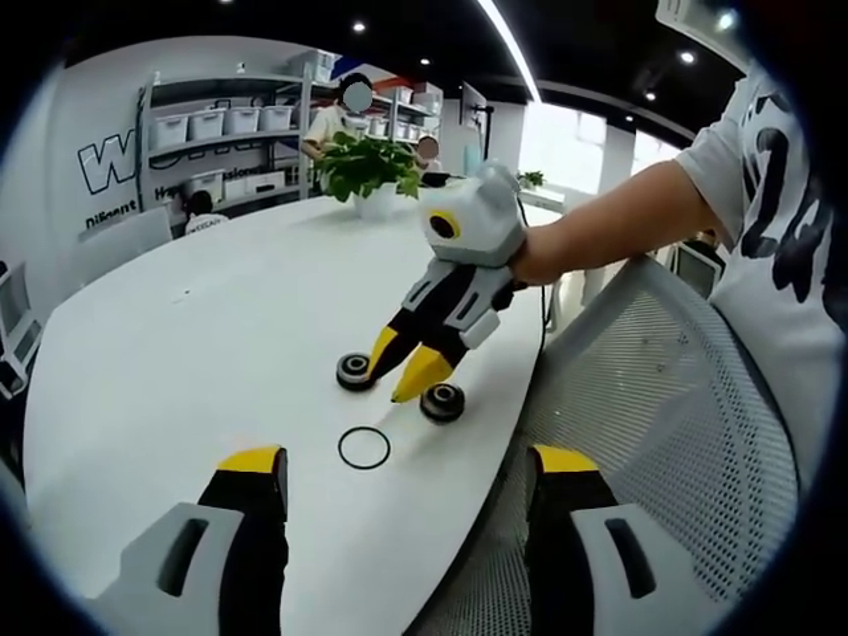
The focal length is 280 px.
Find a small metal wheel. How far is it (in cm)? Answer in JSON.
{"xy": [443, 403], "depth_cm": 24.9}
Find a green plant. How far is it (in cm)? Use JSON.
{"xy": [358, 166], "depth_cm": 76.0}
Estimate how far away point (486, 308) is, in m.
0.201
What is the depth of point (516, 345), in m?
0.361
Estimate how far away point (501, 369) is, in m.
0.321
